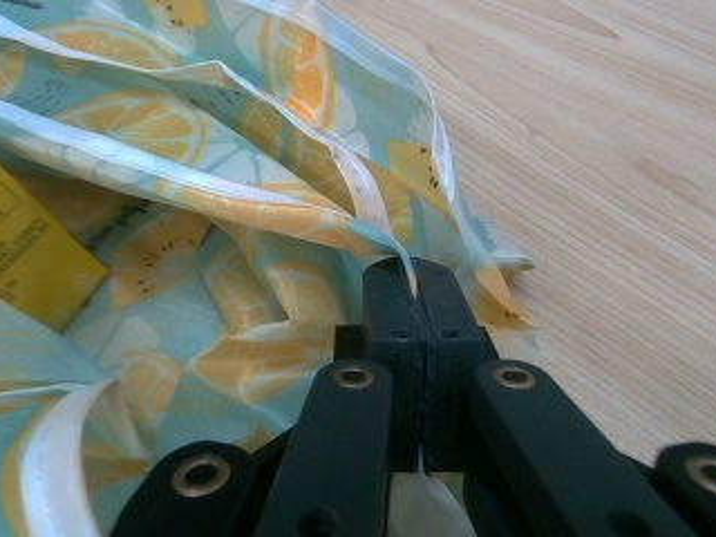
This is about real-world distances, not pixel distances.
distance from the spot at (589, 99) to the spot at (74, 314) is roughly 18.2 centimetres
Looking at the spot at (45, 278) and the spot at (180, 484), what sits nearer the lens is the spot at (180, 484).
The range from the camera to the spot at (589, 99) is 17.5 centimetres.
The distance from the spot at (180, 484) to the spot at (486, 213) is 12.4 centimetres.
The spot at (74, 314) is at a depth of 13.2 centimetres.
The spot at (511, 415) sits 6.2 centimetres from the camera.
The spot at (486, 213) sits 15.5 centimetres from the camera.
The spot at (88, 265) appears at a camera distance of 13.0 centimetres.
